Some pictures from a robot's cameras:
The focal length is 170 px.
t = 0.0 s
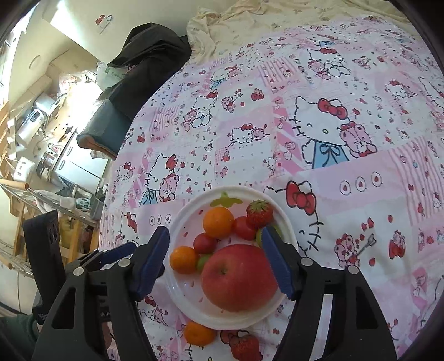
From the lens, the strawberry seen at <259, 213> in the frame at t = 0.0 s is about 7.4 in away.
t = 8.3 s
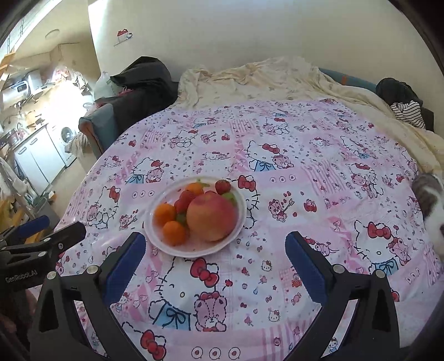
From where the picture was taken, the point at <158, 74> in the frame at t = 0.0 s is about 29.9 in away.
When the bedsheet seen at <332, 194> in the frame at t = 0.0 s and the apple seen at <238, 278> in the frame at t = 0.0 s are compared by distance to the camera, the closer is the apple.
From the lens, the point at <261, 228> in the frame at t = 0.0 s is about 7.5 in away.
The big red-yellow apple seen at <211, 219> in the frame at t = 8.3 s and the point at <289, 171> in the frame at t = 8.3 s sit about 8.8 in from each other.
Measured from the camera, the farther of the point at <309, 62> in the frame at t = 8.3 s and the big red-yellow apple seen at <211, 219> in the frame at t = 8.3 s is the point at <309, 62> in the frame at t = 8.3 s.
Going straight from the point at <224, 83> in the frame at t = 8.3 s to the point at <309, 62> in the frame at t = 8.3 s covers 32.4 in.
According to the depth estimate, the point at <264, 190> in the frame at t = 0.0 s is 8.6 in from the camera.
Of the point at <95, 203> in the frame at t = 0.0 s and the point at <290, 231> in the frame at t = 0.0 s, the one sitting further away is the point at <95, 203> in the frame at t = 0.0 s.
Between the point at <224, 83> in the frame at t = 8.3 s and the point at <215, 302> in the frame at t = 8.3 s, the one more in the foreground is the point at <215, 302> in the frame at t = 8.3 s.
